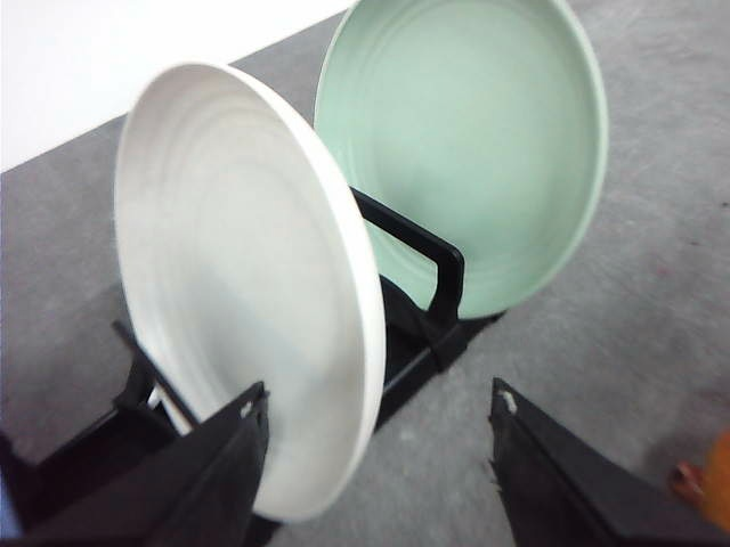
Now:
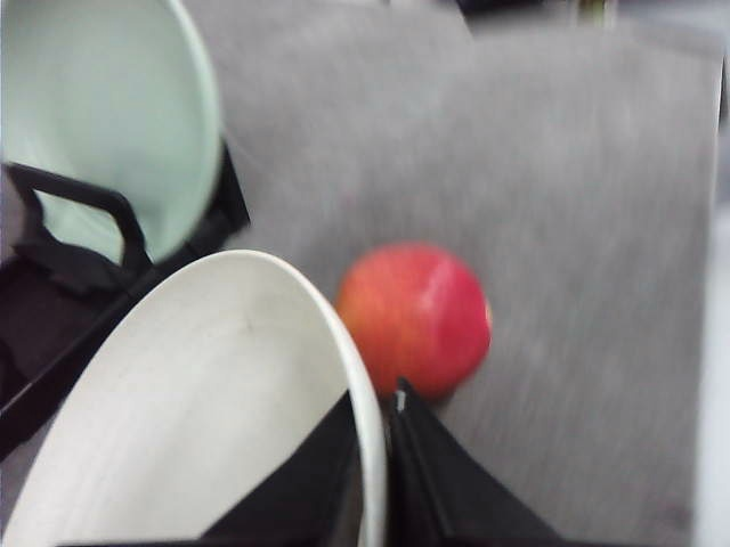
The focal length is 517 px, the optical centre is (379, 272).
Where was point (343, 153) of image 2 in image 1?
[652, 211]
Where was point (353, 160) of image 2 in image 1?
[664, 223]
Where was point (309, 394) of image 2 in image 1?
out of view
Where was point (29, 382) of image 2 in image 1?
hidden
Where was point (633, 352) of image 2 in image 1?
out of view
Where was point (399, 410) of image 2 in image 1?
on the gripper
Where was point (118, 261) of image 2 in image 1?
[424, 307]
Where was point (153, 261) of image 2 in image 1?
[460, 317]
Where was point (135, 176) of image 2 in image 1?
[450, 215]
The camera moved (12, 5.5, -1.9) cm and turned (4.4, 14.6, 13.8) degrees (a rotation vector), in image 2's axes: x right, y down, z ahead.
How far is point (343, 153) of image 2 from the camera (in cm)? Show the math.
Match in image 1: (652, 211)
Lens distortion: small
With the camera's turn undone = (652, 211) rotated by (-4.4, -14.6, -13.8) degrees = (485, 212)
Shift in x = 485 - 343 = 142 px
Pixels from centre = 485 - 379 = 106 px
Depth = (focal length · move right - pixels from centre · move ahead) / shift = (517 · 12 - 106 · (-1.9)) / 142 = (6204 - (-201.4)) / 142 = 6405.4 / 142 = 45.1 cm
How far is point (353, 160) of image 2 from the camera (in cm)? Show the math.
Match in image 1: (664, 223)
Lens distortion: small
With the camera's turn undone = (664, 223) rotated by (-4.4, -14.6, -13.8) degrees = (497, 220)
Shift in x = 497 - 353 = 144 px
Pixels from centre = 497 - 379 = 118 px
Depth = (focal length · move right - pixels from centre · move ahead) / shift = (517 · 12 - 118 · (-1.9)) / 144 = (6204 - (-224.2)) / 144 = 6428.2 / 144 = 44.6 cm
